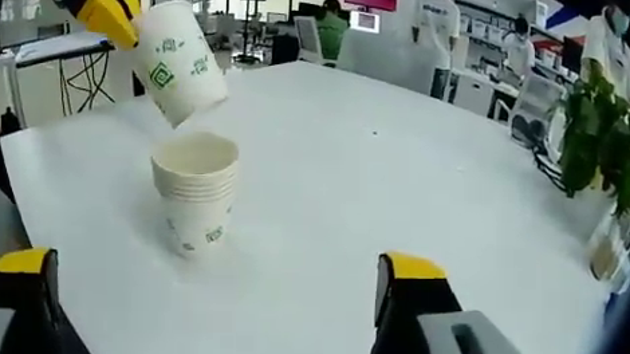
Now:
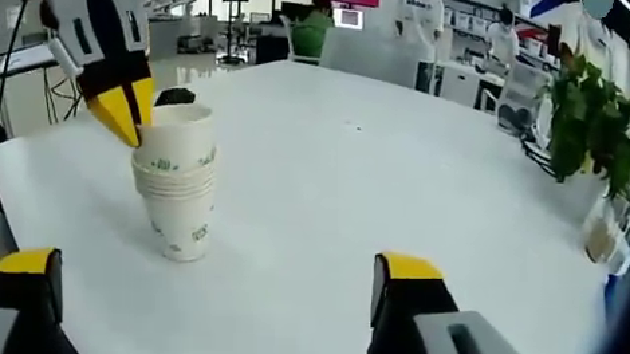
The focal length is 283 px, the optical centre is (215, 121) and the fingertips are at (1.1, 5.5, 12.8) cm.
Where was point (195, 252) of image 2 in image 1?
[208, 252]
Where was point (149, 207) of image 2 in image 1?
[165, 204]
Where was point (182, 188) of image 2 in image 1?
[200, 189]
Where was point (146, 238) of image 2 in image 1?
[160, 234]
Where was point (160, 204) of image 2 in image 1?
[176, 203]
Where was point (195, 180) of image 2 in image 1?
[212, 183]
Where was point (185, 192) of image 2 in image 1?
[202, 194]
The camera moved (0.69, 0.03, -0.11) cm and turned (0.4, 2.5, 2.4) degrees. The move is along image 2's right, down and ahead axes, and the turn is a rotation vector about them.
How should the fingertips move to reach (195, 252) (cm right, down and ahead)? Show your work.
Match in image 1: (208, 252)
Lens distortion: small
Corrected for the turn = (208, 252) rotated by (-0.4, -2.5, -2.4) degrees = (201, 255)
Disparity in x = 201 - 195 = 6 px, too small to triangulate
Depth ≈ 25.1 cm
Right of the camera ≈ -2.0 cm
Down from the camera ≈ 12.6 cm
Offset = (right, down, depth) - fingertips = (-2.0, 12.6, 25.1) - (1.1, 5.5, 12.8) = (-3.1, 7.1, 12.3) cm
Between the fingers? no
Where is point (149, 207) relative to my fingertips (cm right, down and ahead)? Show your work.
Match in image 1: (165, 204)
Lens distortion: small
Corrected for the turn = (165, 204) rotated by (-0.4, -2.5, -2.4) degrees = (156, 209)
Disparity in x = 156 - 149 = 7 px, too small to triangulate
Depth ≈ 22.7 cm
Right of the camera ≈ -5.6 cm
Down from the camera ≈ 7.3 cm
Offset = (right, down, depth) - fingertips = (-5.6, 7.3, 22.7) - (1.1, 5.5, 12.8) = (-6.7, 1.8, 9.9) cm
Between the fingers? no
